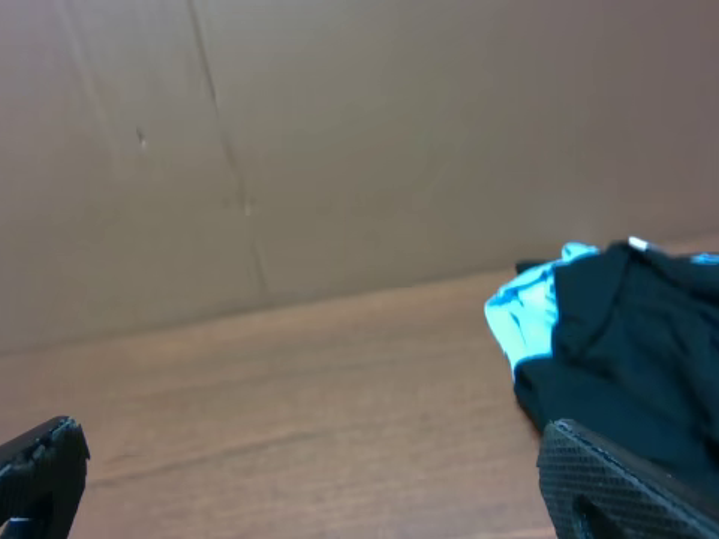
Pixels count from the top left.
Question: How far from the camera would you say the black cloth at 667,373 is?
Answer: Its depth is about 34 cm.

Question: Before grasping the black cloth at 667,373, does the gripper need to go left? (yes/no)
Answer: No.

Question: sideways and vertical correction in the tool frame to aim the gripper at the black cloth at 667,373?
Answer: You'd move 25 cm right and 14 cm down.

